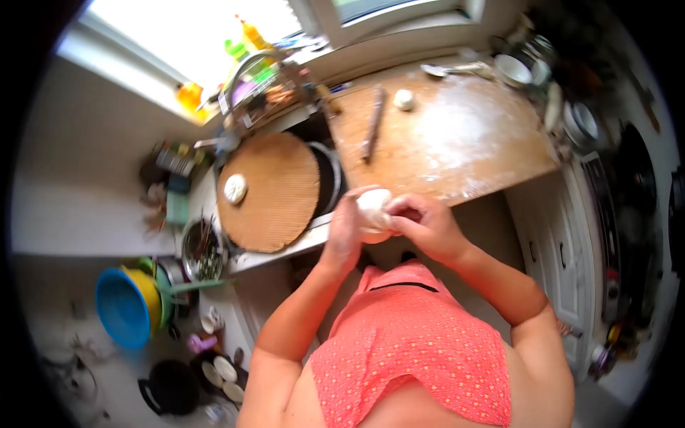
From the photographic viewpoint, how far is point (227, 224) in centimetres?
76.0

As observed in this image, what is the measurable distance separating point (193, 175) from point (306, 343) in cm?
95.6

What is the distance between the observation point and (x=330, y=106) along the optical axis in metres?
0.636

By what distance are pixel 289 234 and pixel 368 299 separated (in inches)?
15.09

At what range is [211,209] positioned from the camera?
2.610ft

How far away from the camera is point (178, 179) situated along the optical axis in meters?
0.778

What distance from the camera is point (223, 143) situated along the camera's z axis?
2.272 feet

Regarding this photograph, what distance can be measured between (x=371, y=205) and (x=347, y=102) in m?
0.487

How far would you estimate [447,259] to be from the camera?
0.294 meters

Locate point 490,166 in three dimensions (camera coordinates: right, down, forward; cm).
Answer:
(43.3, -17.2, 55.0)

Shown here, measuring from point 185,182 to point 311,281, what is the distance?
0.870m

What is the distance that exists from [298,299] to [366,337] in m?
0.124

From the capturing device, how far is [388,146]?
619 millimetres

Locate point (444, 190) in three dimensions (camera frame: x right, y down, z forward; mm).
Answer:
(274, -92, 574)

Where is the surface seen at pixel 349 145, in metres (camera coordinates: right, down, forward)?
(0.008, -0.235, 0.645)

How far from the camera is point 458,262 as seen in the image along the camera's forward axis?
285 mm

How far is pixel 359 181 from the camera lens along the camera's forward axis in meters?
0.638
